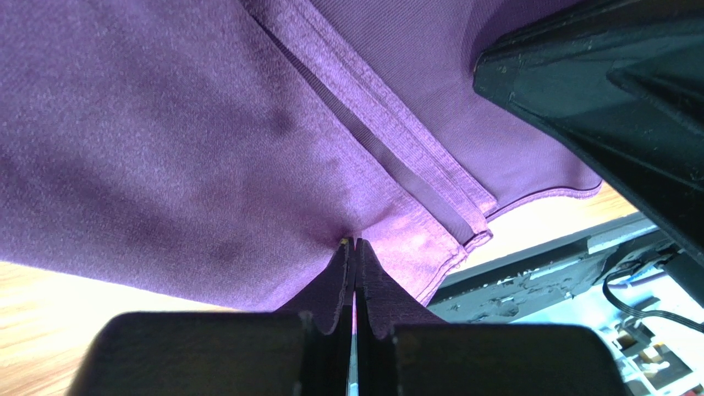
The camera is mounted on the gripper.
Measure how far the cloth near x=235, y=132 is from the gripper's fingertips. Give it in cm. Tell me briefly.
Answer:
Close to 7.4 centimetres.
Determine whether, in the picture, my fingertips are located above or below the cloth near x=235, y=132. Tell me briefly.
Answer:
In the picture, the fingertips are below the cloth near x=235, y=132.
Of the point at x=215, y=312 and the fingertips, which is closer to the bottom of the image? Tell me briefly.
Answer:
The point at x=215, y=312 is nearer the bottom of the image than the fingertips.
